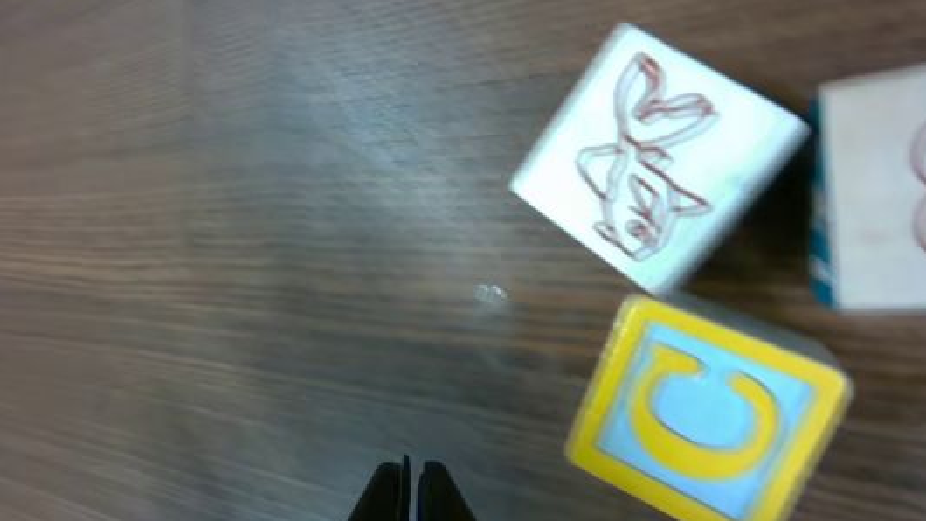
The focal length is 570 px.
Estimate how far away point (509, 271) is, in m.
0.126
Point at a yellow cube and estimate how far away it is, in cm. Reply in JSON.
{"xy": [708, 425], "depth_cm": 8.1}
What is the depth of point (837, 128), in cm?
7.1
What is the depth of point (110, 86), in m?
0.197
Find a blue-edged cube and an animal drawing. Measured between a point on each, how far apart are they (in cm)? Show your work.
Blue-edged cube: pixel (907, 186), depth ≈ 6.8 cm
Animal drawing: pixel (657, 156), depth ≈ 8.2 cm
Offset in the image plane ≈ 2.5 cm
Depth offset = 8.2 - 6.8 = 1.4 cm
Total distance = √(offset in the image plane² + depth offset²) = √(2.5² + 1.4²) = 2.9 cm
